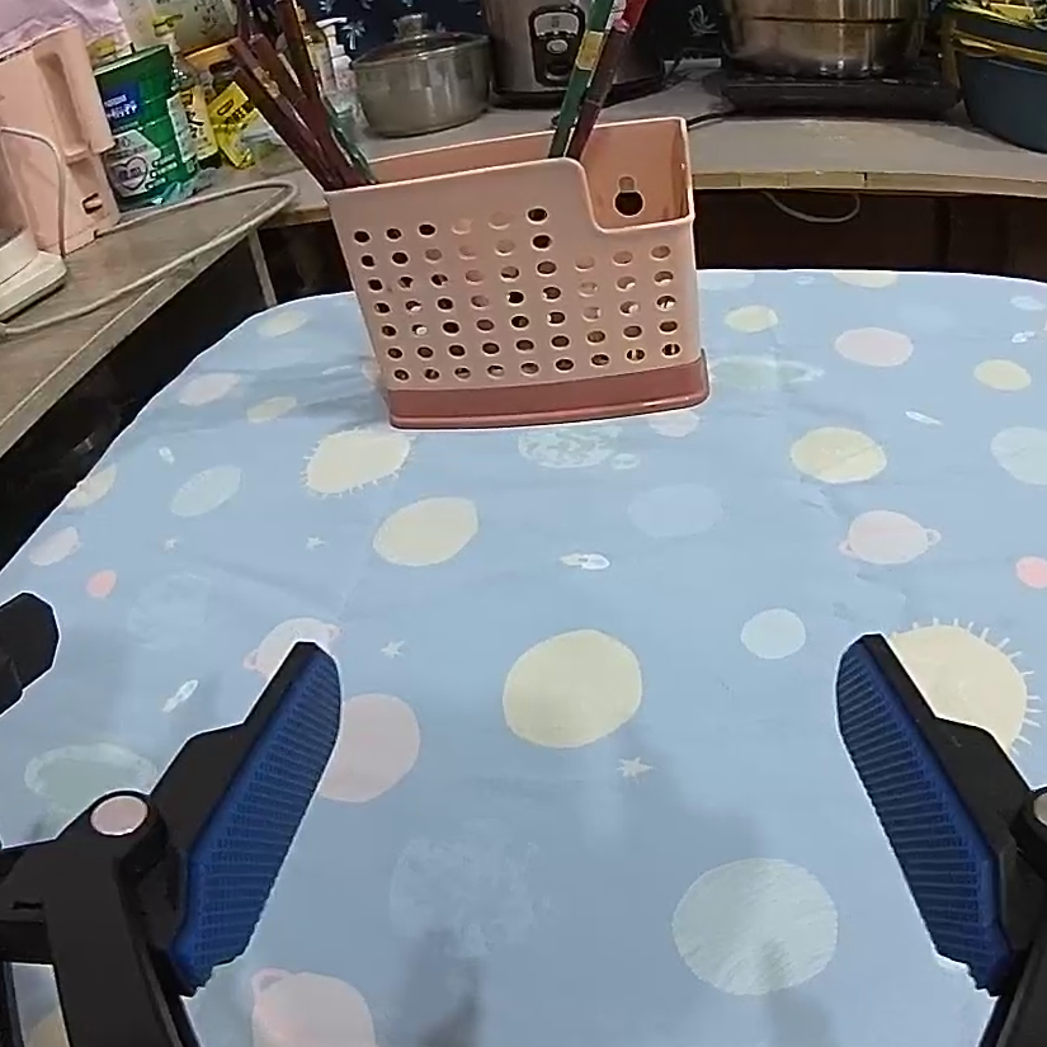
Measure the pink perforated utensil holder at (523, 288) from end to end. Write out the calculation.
Real span: about 17.9 cm
Opposite edges: (358, 300), (693, 258)
Span in the image = sqrt((693 - 358)^2 + (300 - 258)^2) = 338 px
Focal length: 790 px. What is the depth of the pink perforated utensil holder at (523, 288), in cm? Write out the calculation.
Depth = focal length * real span / span in the image = 790 * 17.9 / 338 = 41.8 cm
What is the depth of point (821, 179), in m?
0.659
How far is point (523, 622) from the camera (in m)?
0.315
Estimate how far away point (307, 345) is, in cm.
56.0
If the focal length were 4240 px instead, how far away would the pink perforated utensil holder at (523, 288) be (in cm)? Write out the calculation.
Depth = focal length * real span / span in the image = 4240 * 17.9 / 338 = 224.5 cm
